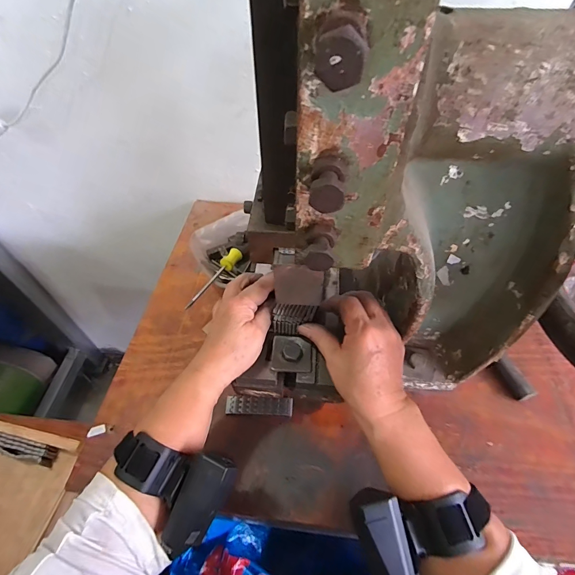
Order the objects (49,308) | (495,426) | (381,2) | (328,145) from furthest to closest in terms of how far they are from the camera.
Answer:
(49,308)
(495,426)
(328,145)
(381,2)

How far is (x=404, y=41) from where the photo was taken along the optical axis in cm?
13.1

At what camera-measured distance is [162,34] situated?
476mm

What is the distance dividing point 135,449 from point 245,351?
0.385ft

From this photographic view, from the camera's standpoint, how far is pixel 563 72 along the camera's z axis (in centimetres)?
18.0

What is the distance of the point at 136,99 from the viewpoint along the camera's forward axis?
572 mm

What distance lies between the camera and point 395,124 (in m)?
0.155

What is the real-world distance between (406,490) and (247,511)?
0.171m

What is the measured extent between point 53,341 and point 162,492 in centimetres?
105.3

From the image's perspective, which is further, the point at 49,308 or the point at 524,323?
the point at 49,308

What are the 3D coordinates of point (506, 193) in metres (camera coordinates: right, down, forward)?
(0.170, -0.073, 0.267)

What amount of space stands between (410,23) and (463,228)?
0.681 feet

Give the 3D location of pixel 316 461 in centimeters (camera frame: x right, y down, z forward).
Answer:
(3.2, 19.3, 37.4)

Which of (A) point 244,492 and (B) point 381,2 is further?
(A) point 244,492

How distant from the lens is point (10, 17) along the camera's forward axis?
0.460 meters

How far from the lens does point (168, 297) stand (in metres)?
0.514

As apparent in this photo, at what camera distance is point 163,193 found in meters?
0.775

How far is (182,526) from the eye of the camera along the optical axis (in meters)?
0.255

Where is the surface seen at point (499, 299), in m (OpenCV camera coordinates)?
(0.215, 0.012, 0.346)

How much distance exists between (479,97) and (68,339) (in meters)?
1.270

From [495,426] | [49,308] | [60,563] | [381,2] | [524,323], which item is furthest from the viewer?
[49,308]

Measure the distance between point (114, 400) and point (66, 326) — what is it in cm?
80.5

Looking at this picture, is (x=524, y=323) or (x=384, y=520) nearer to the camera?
(x=384, y=520)
